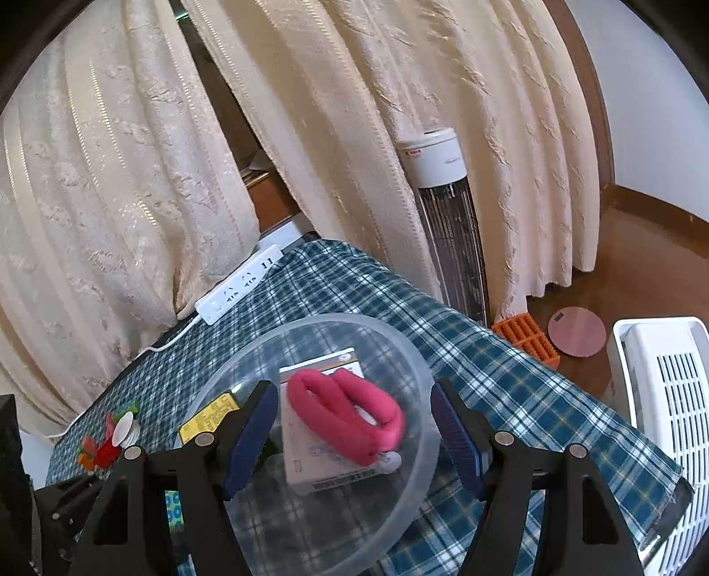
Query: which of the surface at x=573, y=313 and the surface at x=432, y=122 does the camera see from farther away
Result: Probably the surface at x=573, y=313.
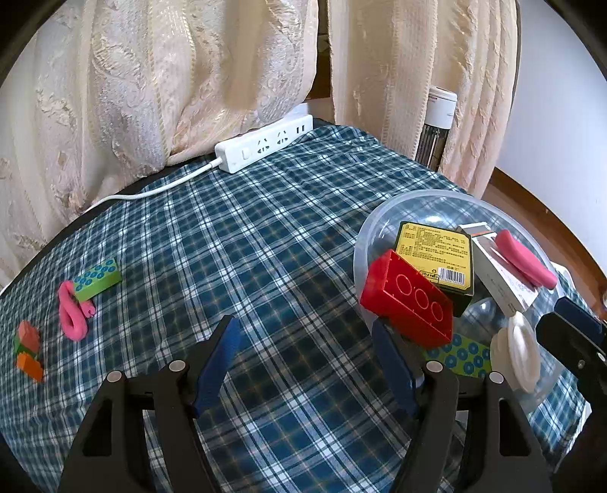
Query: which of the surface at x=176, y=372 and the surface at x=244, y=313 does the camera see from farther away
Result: Probably the surface at x=244, y=313.
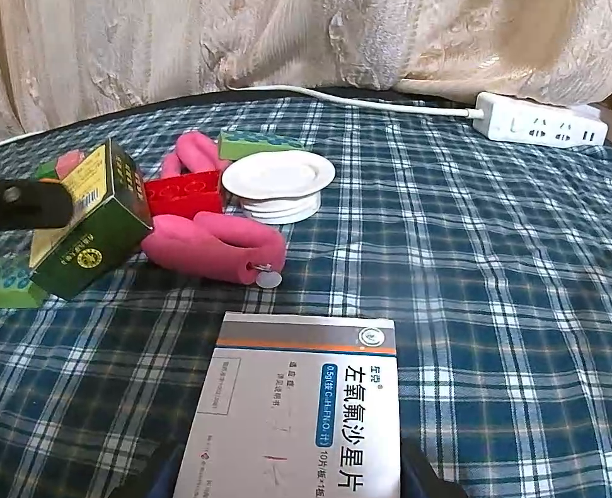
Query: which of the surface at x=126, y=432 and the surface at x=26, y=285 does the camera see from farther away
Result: Probably the surface at x=26, y=285.
